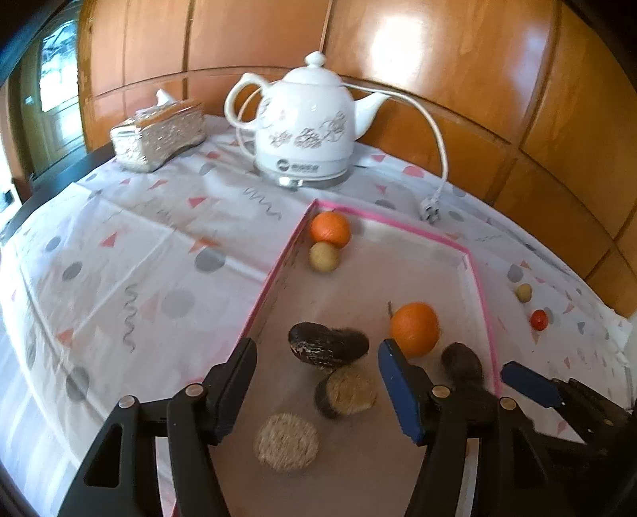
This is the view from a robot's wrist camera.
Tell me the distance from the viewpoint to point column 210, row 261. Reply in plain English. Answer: Somewhere near 210mm.
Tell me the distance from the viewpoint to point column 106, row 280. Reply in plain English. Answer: Somewhere near 175mm.
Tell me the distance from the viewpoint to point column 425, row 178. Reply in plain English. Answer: Somewhere near 365mm.
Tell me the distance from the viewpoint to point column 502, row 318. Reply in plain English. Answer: Somewhere near 220mm.
